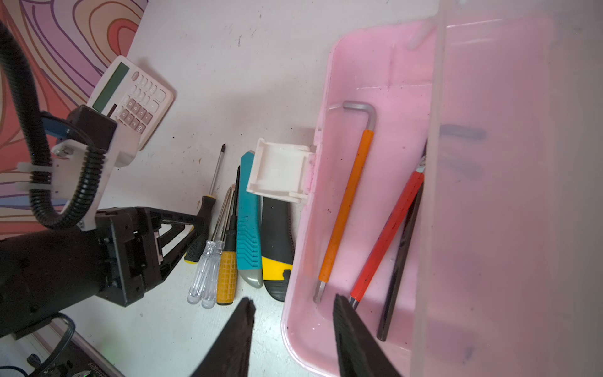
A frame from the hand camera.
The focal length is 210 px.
Q: Taking the slim black rod at pixel (399, 261) as the reference point, is the yellow-handled screwdriver at pixel (227, 271) to the right or to the left in the picture?
A: Left
Q: Against the rectangular pink plastic box at pixel (385, 59), is the yellow-handled screwdriver at pixel (227, 271) positioned right or left in this shot?
A: Left
Q: To get to the yellow-handled screwdriver at pixel (227, 271), must the orange sleeve at pixel (347, 202) move right or left in the picture?
A: Left
Q: Looking from the yellow-handled screwdriver at pixel (227, 271) in the image, is the rectangular pink plastic box at pixel (385, 59) up or down?
A: Up
Q: Relative to the photo, should the rectangular pink plastic box at pixel (385, 59) be pushed down or up so it arrives at the orange sleeve at pixel (347, 202)?
A: Down
